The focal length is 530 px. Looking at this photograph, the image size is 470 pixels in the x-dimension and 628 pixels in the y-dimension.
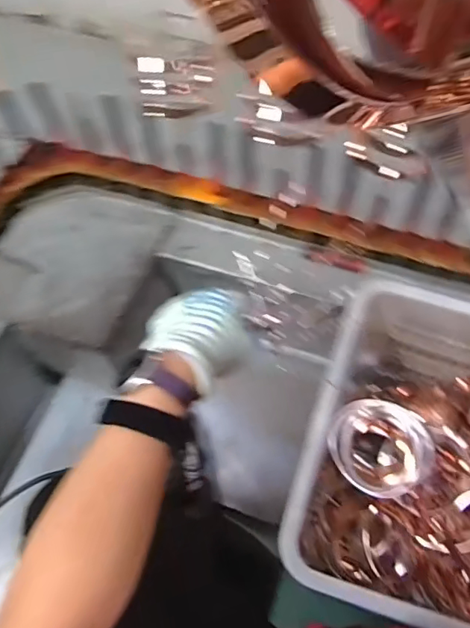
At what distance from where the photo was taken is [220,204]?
85.7 centimetres

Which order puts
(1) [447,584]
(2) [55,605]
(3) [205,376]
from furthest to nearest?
(1) [447,584] → (3) [205,376] → (2) [55,605]

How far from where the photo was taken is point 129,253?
834 mm

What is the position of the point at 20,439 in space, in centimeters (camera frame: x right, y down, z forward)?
(-35.5, 20.8, 89.7)

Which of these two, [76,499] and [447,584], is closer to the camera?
[76,499]

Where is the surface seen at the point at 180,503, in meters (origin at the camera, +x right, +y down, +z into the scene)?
(-0.078, 0.275, 0.774)

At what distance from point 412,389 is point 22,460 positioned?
0.638 meters

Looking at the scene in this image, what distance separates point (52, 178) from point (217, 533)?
0.640m

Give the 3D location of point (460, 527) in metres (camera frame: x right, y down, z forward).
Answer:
(0.289, 0.273, 0.666)

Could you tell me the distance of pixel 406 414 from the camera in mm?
738

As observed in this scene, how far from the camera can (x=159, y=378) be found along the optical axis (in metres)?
0.414

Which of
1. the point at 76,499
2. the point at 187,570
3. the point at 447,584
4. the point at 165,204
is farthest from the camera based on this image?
the point at 165,204

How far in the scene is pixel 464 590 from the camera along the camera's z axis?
65.3 centimetres

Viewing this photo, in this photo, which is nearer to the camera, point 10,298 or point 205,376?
point 205,376

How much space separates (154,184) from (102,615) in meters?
0.690

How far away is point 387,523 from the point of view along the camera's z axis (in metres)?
0.712

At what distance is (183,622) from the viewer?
74.3cm

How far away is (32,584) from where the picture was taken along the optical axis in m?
0.337

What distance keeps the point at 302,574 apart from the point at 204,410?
1.348ft

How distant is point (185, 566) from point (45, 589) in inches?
19.00

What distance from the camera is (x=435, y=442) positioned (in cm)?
71.9

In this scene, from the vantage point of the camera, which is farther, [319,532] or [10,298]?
[10,298]

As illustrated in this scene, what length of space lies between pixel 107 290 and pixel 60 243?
0.120 m
